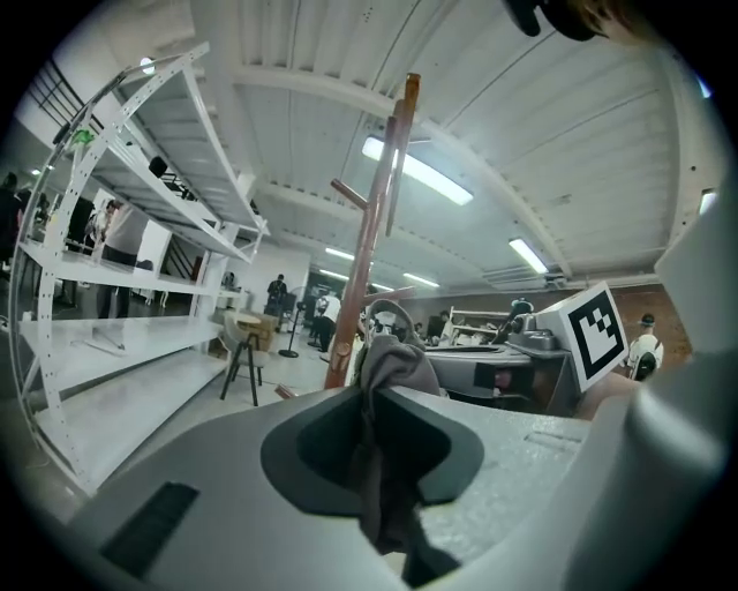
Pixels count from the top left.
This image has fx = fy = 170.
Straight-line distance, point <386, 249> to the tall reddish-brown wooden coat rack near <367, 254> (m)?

about 4.25 m

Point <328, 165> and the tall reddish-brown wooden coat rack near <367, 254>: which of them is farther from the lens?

point <328, 165>

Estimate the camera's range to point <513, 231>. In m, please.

about 2.26 m

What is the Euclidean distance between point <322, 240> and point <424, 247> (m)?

about 2.92 m

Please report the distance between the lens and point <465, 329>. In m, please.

about 4.54 m

